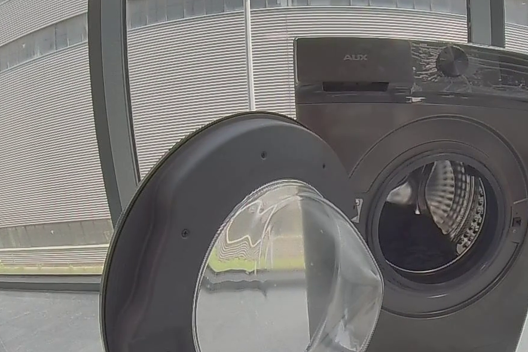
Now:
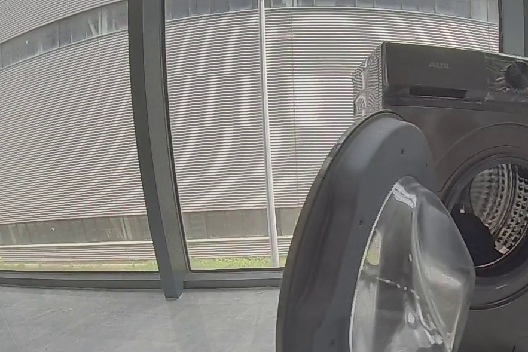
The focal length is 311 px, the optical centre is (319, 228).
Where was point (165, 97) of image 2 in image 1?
[130, 103]
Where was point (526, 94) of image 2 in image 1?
[462, 82]
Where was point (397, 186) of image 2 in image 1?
[265, 190]
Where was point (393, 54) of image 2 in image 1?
[305, 48]
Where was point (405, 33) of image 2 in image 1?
[364, 28]
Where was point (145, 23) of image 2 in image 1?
[103, 31]
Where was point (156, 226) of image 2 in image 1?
hidden
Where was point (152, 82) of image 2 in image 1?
[113, 89]
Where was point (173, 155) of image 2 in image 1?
[138, 159]
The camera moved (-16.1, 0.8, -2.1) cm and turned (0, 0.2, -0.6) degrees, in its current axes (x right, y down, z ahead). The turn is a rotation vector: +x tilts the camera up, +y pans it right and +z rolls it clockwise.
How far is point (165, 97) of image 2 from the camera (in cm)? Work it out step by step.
In image 1: (130, 103)
Lens distortion: too large to triangulate
Estimated depth ≈ 111.9 cm
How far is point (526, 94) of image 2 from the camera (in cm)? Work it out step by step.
In image 1: (462, 82)
Lens distortion: too large to triangulate
Estimated depth ≈ 54.5 cm
